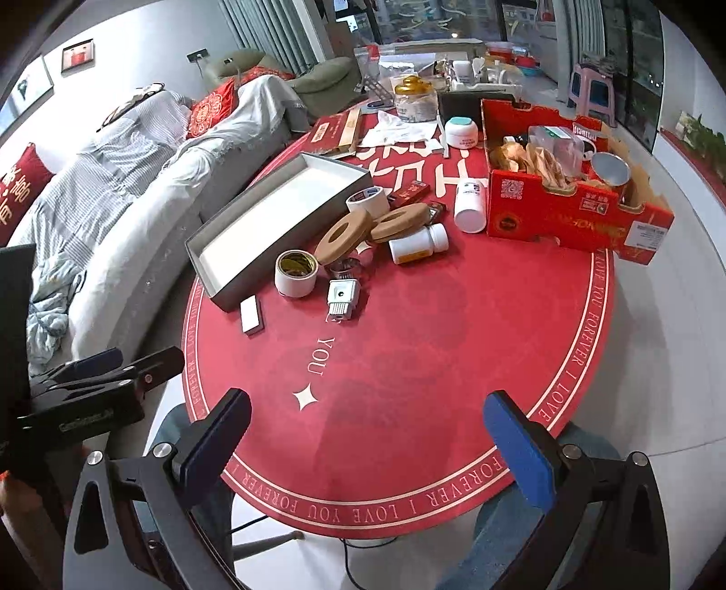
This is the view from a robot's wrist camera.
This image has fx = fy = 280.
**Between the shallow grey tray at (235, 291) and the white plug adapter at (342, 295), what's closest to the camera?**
The white plug adapter

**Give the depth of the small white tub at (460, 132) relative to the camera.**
39.9 centimetres

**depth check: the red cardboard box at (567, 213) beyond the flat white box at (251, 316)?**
No

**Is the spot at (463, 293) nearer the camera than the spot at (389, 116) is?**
Yes

